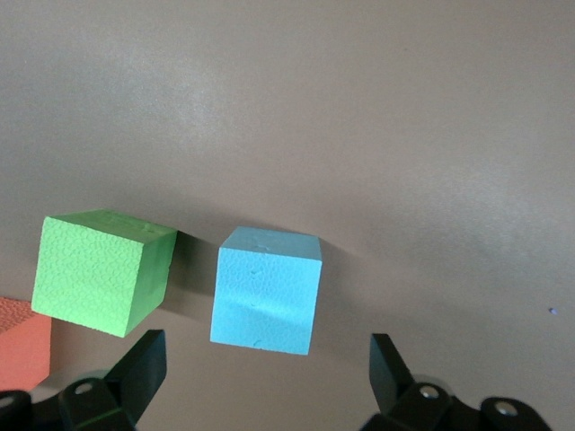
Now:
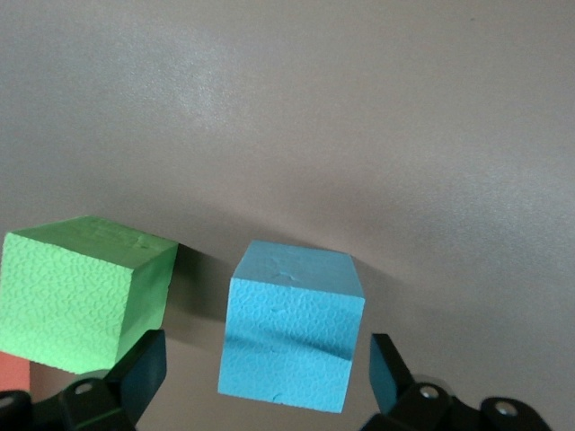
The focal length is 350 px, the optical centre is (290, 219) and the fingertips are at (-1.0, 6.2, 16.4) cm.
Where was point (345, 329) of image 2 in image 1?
[308, 286]
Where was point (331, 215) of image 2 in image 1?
[302, 204]
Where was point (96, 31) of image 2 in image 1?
[112, 61]
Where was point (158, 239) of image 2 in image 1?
[161, 226]
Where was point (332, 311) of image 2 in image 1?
[297, 271]
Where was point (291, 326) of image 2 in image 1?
[266, 285]
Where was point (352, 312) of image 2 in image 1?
[313, 272]
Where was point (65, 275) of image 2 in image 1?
[90, 249]
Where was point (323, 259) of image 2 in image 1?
[294, 238]
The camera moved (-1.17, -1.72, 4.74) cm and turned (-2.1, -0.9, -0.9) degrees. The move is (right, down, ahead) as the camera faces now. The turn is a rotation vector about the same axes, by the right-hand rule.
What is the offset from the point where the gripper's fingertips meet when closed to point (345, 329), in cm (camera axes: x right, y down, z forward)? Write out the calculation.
Match in image 1: (308, 286)
Lens distortion: small
Without the rotation = (308, 286) rotated by (2.1, 0.9, 0.9) degrees = (312, 273)
Shift in y = 273 - 329 = -56 px
Pixels from centre = 273 - 219 = 54 px
Depth = (focal length * move down - pixels from centre * move ahead) / shift = (350 * (-1.72) - 54 * 4.74) / (-56) = (-602 - 255.96) / (-56) = -857.96 / (-56) = 15.3 cm
Right of the camera = (x - centre x) * depth / focal length = (345 - 290) * 15.3 / 350 = 2.4 cm
Down from the camera = (y - centre y) * depth / focal length = (329 - 219) * 15.3 / 350 = 4.8 cm
From the fingertips = (right, down, depth) - fingertips = (2.4, 4.8, 15.3) - (-1.0, 6.2, 16.4) = (3.4, -1.4, -1.1) cm
Between the fingers? maybe
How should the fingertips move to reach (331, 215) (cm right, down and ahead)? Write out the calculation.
Match in image 1: (302, 204)
Lens distortion: small
Without the rotation = (302, 204) rotated by (2.1, 0.9, 0.9) degrees = (308, 191)
Shift in y = 191 - 215 = -24 px
Pixels from centre = 191 - 219 = -28 px
Depth = (focal length * move down - pixels from centre * move ahead) / shift = (350 * (-1.72) - (-28) * 4.74) / (-24) = (-602 - (-132.72)) / (-24) = -469.28 / (-24) = 19.6 cm
Right of the camera = (x - centre x) * depth / focal length = (331 - 290) * 19.6 / 350 = 2.3 cm
Down from the camera = (y - centre y) * depth / focal length = (215 - 219) * 19.6 / 350 = -0.2 cm
From the fingertips = (right, down, depth) - fingertips = (2.3, -0.2, 19.6) - (-1.0, 6.2, 16.4) = (3.3, -6.4, 3.2) cm
Between the fingers? no
